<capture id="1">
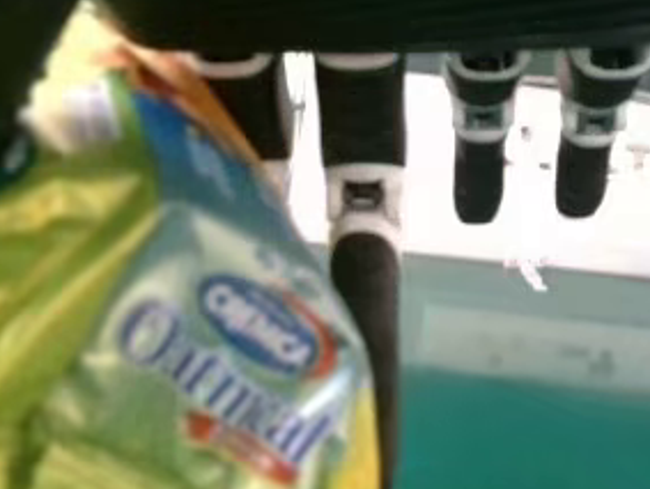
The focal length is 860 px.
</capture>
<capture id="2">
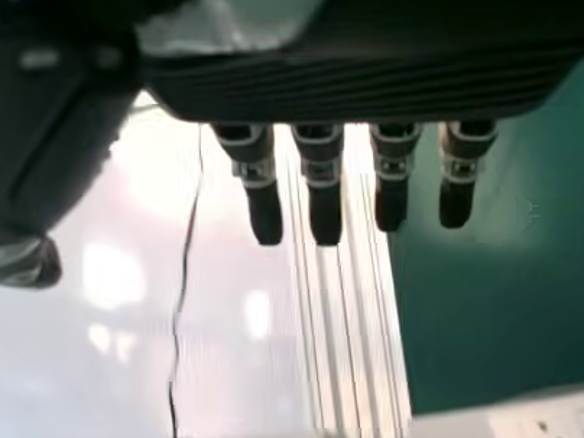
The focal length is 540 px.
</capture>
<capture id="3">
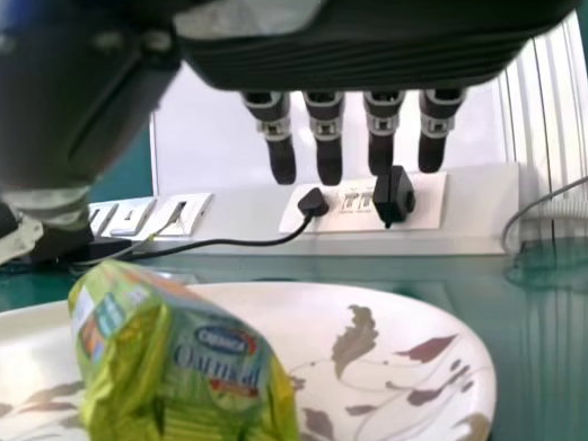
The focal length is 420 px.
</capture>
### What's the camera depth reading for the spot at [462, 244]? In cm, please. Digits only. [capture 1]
48.1

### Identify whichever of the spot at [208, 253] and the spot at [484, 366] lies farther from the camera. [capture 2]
spot at [208, 253]

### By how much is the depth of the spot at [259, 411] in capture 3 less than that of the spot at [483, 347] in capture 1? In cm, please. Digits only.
25.5

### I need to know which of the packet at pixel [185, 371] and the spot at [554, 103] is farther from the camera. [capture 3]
spot at [554, 103]

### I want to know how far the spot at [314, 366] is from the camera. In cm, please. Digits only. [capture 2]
60.7

